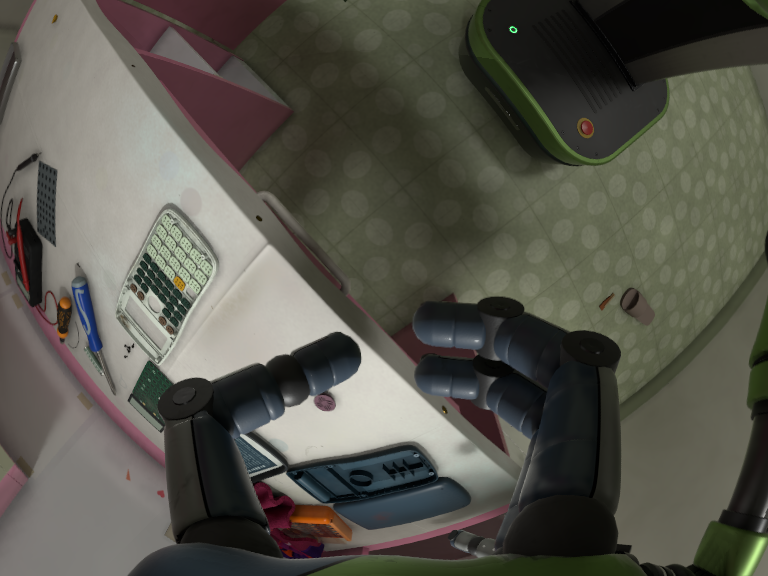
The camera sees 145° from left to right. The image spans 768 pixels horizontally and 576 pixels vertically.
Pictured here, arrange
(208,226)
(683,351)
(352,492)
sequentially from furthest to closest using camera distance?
(683,351), (352,492), (208,226)

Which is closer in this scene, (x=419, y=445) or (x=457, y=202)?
(x=419, y=445)

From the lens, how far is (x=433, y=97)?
2.390 ft

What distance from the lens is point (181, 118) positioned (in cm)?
17.8

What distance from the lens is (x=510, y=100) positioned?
576mm

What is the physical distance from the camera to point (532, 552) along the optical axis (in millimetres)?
27

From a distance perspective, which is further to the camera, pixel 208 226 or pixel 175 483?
pixel 208 226

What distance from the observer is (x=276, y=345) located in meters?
0.224

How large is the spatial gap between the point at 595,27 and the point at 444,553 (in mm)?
1153

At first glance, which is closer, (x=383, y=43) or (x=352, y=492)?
(x=352, y=492)

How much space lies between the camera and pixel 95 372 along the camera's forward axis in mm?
277

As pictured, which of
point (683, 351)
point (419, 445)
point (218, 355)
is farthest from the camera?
point (683, 351)

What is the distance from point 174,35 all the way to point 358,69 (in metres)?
0.510

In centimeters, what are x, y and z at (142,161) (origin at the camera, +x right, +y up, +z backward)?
(-19.2, 10.0, -17.2)

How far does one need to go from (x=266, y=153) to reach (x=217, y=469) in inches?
37.07

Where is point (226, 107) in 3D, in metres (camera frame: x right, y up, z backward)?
(-0.323, 0.370, -0.485)

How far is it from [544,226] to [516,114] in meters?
0.384

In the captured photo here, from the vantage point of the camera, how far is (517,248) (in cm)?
87.9

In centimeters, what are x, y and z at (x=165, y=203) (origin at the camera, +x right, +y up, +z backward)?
(-16.8, 6.5, -18.5)

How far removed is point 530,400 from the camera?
8.3cm

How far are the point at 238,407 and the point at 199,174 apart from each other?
0.575 ft

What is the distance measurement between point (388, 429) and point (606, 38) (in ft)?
2.884

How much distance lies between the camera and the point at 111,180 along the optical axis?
0.582 ft
